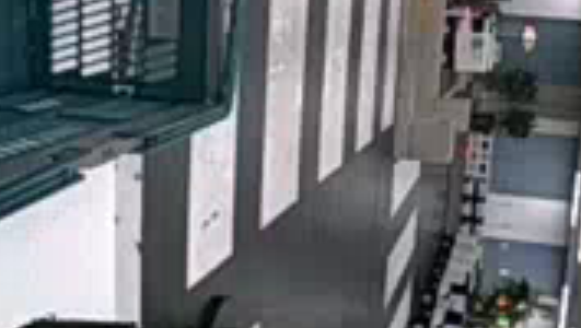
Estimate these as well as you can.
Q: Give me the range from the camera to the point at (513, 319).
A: 1051.4cm
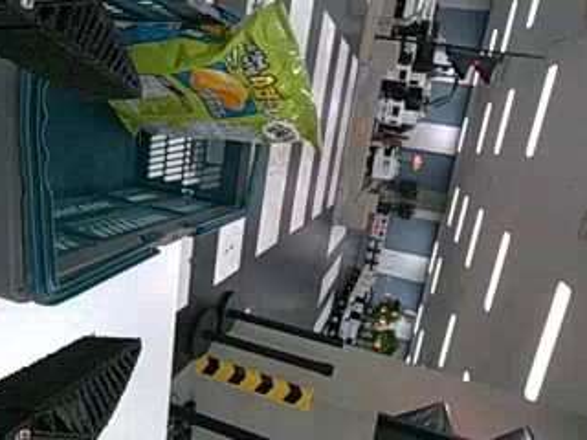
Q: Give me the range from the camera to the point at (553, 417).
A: 260.1cm
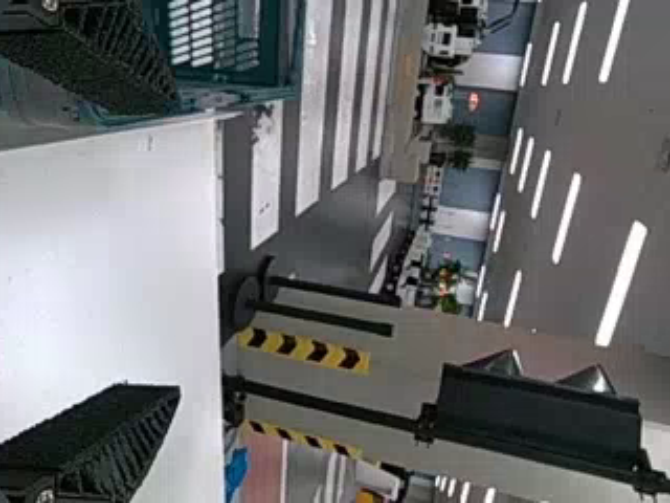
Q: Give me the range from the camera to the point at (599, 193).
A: 487.9cm
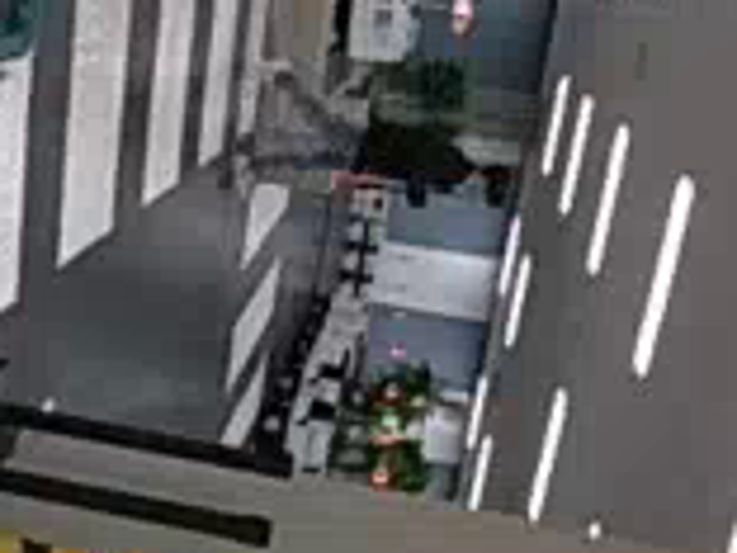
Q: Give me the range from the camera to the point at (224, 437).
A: 760.2cm
